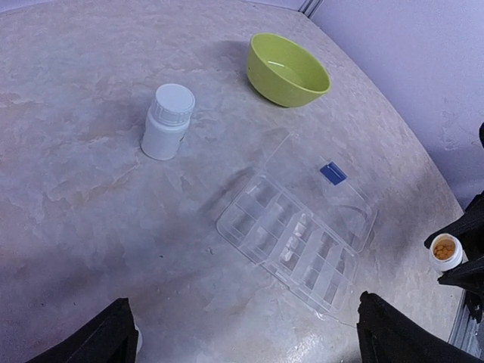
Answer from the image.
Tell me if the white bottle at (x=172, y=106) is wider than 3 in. nope
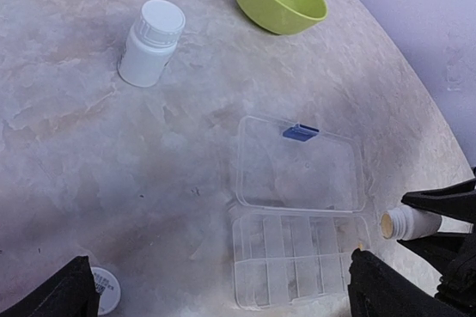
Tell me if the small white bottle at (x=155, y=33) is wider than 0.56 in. yep
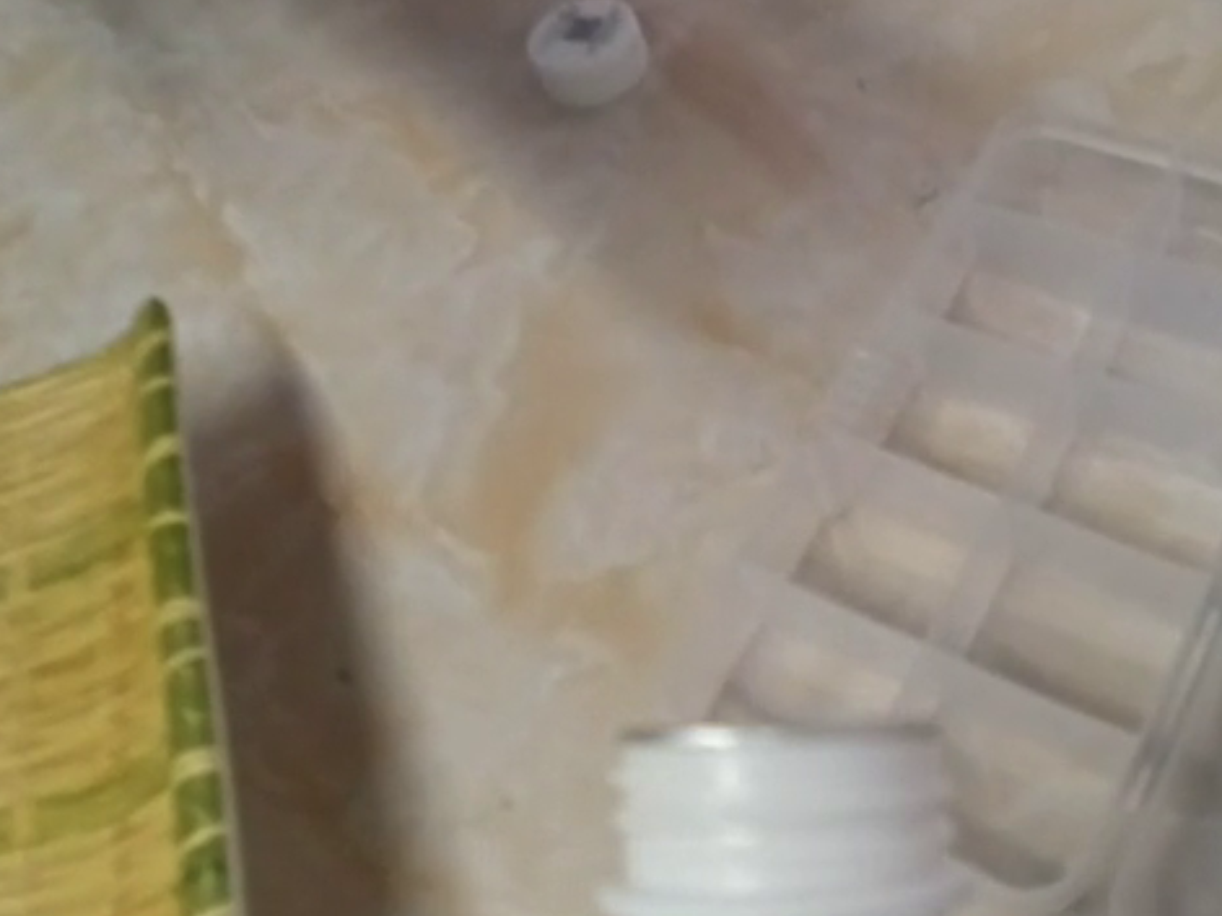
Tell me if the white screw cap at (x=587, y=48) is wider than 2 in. nope
